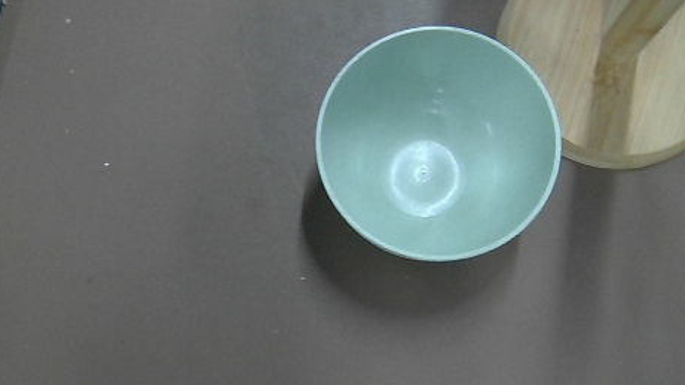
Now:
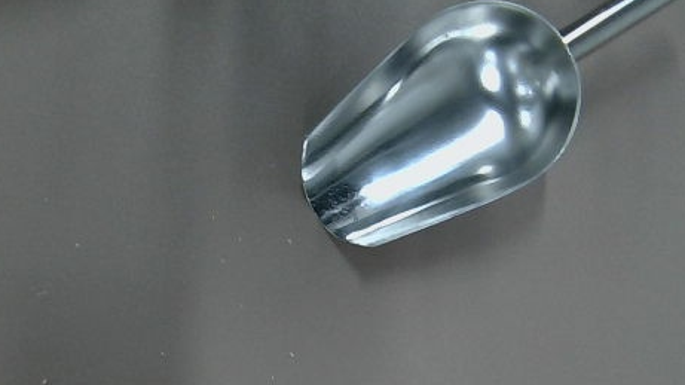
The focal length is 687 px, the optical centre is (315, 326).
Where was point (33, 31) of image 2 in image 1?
[430, 352]
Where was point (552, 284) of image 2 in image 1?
out of view
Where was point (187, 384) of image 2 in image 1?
out of view
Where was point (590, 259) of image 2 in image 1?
out of view
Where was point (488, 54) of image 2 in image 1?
out of view
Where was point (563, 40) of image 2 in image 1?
out of view
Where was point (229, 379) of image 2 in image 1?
out of view
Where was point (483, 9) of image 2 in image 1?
out of view
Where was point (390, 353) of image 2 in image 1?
out of view
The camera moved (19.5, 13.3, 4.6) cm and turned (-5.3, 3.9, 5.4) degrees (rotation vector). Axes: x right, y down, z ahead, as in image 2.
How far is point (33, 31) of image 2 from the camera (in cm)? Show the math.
In image 1: (430, 352)
Lens distortion: small
With the camera's turn undone = (430, 352) rotated by (5.3, -3.9, -5.4) degrees = (381, 280)
Disparity in x = 381 - 33 = 348 px
Pixels from centre = 381 - 315 = 66 px
Depth = (focal length * move right - pixels from centre * move ahead) / disparity = (687 * 19.5 - 66 * 4.6) / 348 = (13396.5 - 303.6) / 348 = 13092.9 / 348 = 37.6 cm
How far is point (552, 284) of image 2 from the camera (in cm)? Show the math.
In image 1: out of view, so can't triangulate
Depth: about 38.5 cm
